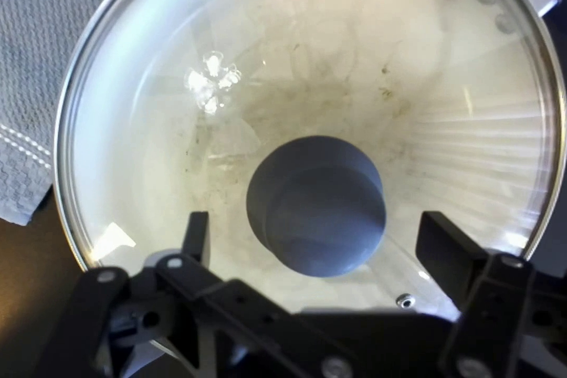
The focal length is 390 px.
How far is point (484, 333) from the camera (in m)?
0.080
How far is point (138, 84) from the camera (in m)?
0.254
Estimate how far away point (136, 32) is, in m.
0.209
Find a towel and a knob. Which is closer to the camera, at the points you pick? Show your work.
Towel: at (4, 73), depth ≈ 25.8 cm
Knob: at (319, 210), depth ≈ 16.2 cm
Depths: 16.2 < 25.8
Answer: knob
